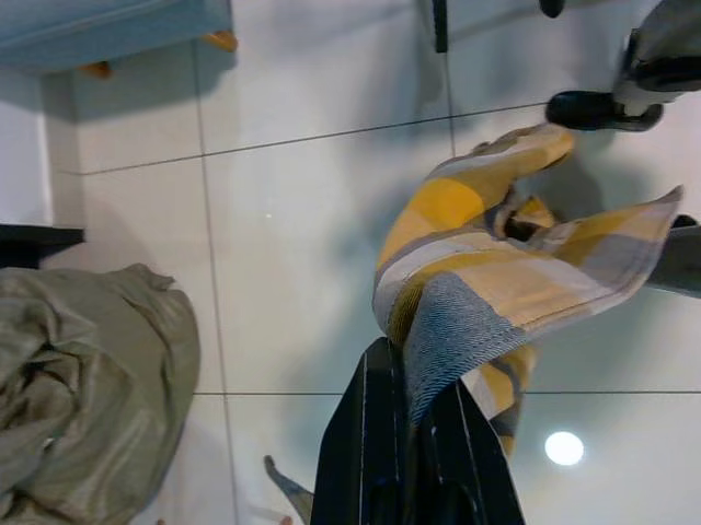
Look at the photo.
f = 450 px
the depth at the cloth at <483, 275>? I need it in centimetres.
Approximately 9.2 centimetres.
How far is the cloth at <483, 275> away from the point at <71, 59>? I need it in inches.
roughly 40.5 inches
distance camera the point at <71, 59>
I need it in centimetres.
I'd estimate 84.8 centimetres.
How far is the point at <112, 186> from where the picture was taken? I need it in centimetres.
Roughly 108.1 centimetres from the viewpoint.
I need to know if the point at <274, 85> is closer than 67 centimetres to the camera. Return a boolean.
false
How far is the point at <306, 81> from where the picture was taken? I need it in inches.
Maybe 38.3 inches.
